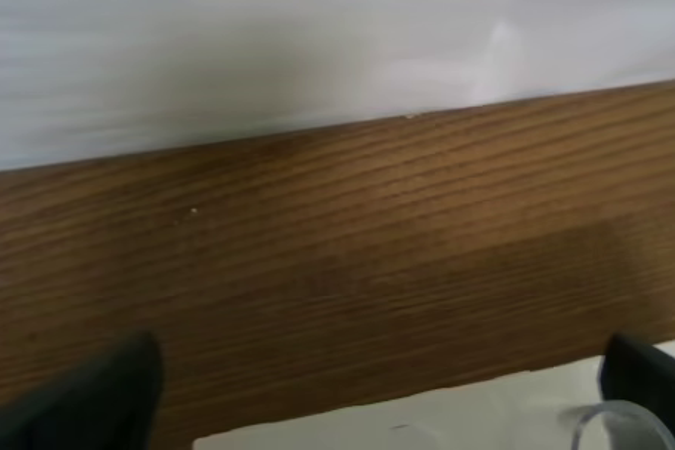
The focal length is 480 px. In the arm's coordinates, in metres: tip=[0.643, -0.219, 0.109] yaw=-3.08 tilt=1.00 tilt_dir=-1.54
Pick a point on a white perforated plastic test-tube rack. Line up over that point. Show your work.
White perforated plastic test-tube rack: at (484, 415)
Where the gripper would land: (365, 412)
Offset right in the image ~ 0.048 m
Offset up in the image ~ 0.000 m
Image right, in the arm's axes = (cos(yaw), sin(yaw)) = (cos(-3.08), sin(-3.08)) = (-0.998, -0.062)
Image up, in the arm's axes = (-sin(yaw), cos(yaw)) = (0.062, -0.998)
Move = offset right * image right + offset up * image up = 0.048 * (-0.998, -0.062) + 0.000 * (0.062, -0.998) = (-0.048, -0.003) m
Goal = tip + move = (0.643, -0.219) + (-0.048, -0.003) = (0.595, -0.222) m
Distance to move = sqrt((-0.048)**2 + (-0.003)**2) = 0.048 m
Lined up to begin with (within 0.02 m)? 0.048 >= 0.02, so no
